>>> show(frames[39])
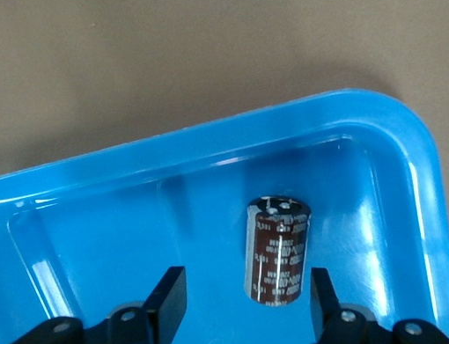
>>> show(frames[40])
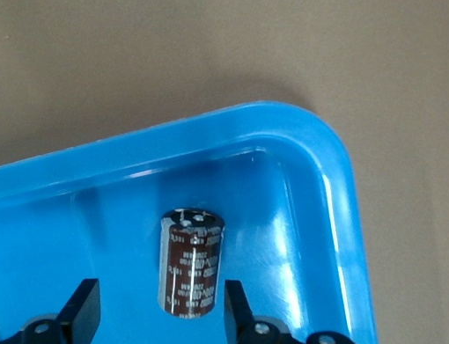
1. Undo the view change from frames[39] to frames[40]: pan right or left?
Left.
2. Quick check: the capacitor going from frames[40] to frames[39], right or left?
Right.
